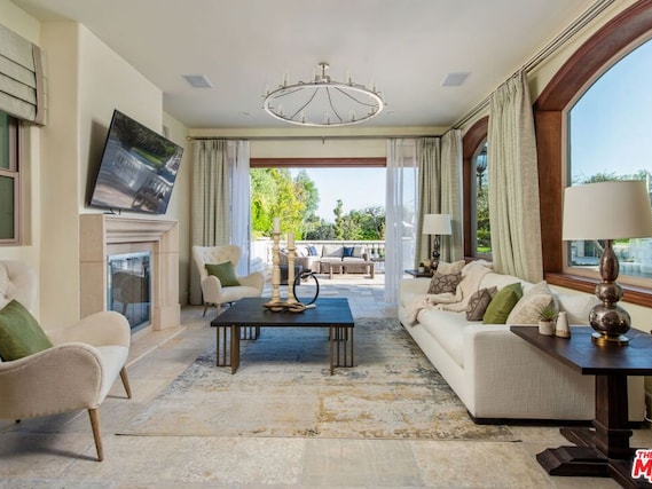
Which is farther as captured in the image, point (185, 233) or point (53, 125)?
point (185, 233)

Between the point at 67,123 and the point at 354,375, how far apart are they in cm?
292

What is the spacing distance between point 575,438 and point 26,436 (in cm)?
286

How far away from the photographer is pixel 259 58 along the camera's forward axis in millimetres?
3752

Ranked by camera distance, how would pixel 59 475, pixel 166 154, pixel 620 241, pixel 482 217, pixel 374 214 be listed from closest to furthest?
1. pixel 59 475
2. pixel 620 241
3. pixel 166 154
4. pixel 482 217
5. pixel 374 214

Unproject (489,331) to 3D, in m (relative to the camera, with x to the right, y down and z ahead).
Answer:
(0.93, 0.50, 2.39)

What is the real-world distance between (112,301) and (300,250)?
6715 mm

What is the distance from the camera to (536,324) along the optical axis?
98.1 inches

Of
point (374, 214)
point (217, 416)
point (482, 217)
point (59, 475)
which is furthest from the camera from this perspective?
point (374, 214)

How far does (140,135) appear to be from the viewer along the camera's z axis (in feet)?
12.1

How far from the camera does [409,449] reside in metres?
2.11

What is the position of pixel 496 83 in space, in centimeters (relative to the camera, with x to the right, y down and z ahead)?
(178, -169, 439)

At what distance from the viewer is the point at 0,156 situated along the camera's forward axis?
9.49 ft

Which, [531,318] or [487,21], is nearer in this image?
[531,318]

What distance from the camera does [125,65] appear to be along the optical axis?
3.81 meters

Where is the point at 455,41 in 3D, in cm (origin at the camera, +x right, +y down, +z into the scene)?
(106, -166, 343)

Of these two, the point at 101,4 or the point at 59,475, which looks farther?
the point at 101,4

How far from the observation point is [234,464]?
1.96 metres

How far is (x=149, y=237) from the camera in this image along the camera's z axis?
4302 millimetres

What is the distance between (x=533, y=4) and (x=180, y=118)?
444 cm

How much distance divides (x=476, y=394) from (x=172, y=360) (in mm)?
2461

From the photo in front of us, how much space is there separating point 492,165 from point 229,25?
274 cm

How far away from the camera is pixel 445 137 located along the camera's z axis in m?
5.97
